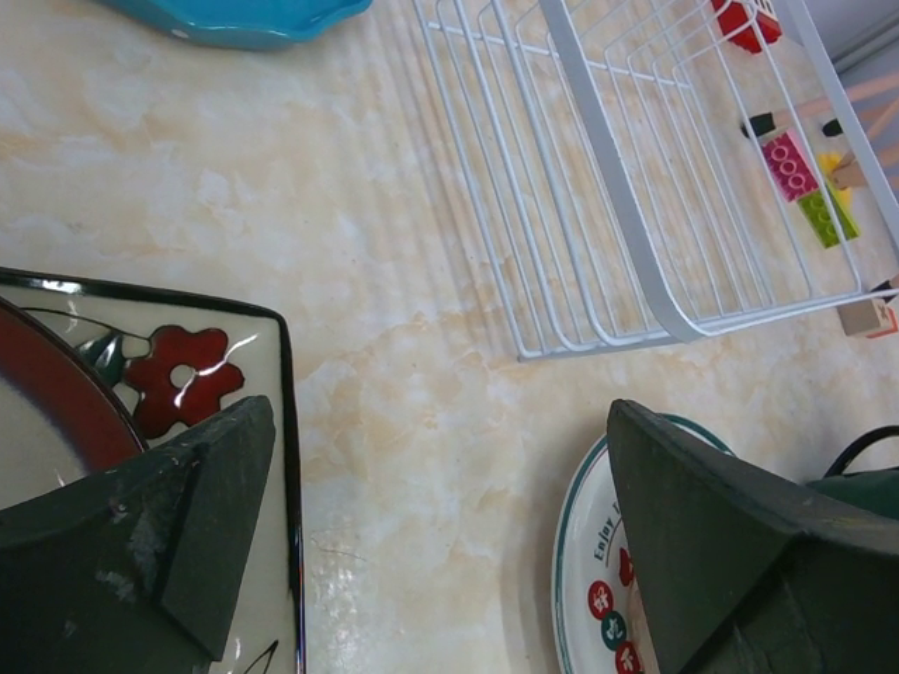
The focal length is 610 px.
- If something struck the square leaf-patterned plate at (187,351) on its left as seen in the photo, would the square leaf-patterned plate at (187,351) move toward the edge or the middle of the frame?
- The middle
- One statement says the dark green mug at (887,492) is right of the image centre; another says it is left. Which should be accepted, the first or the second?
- The first
